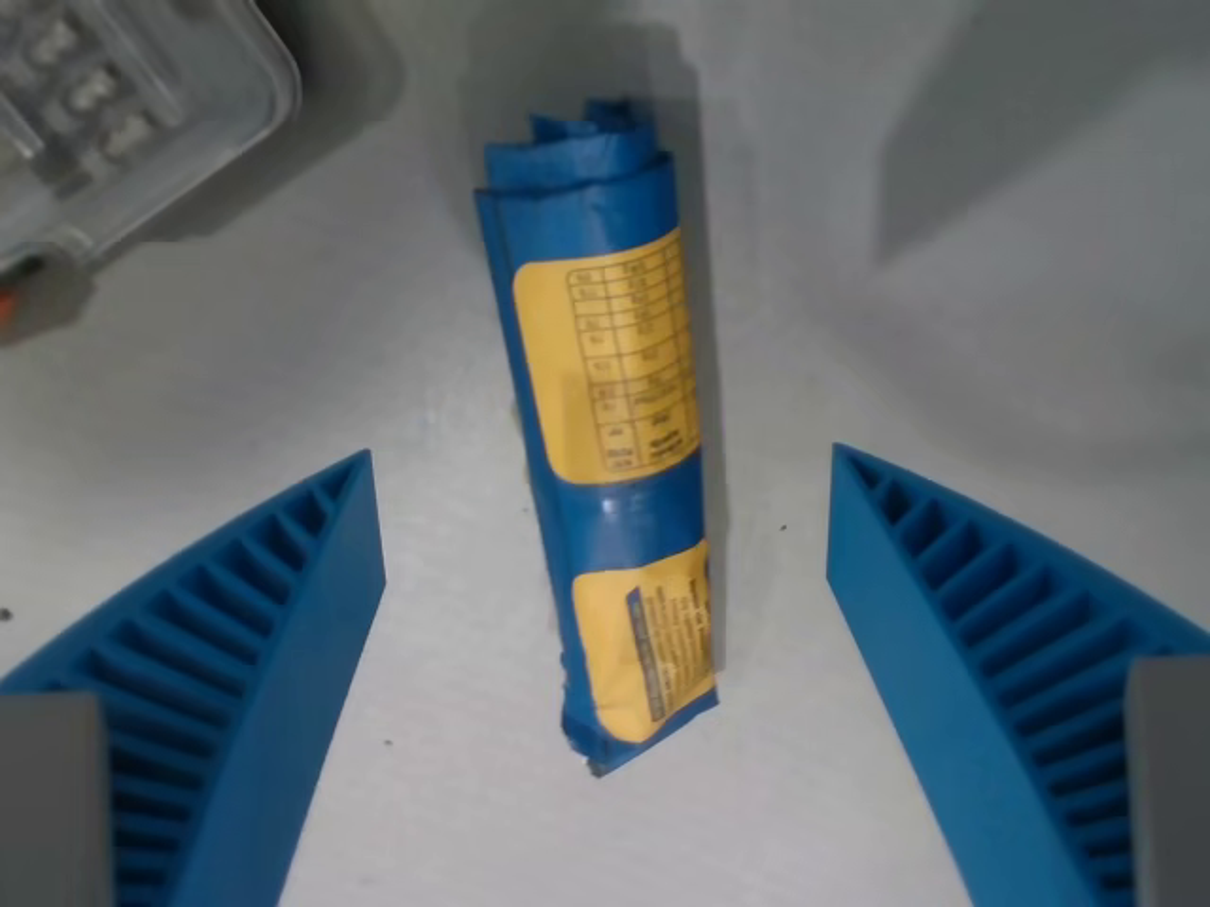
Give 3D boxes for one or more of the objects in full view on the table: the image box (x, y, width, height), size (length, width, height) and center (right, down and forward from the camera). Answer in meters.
1. blue folded wrapper: [476, 100, 241, 673]; [0.147, 0.038, 0.028]; [0.001, 0.001, 0.253] m

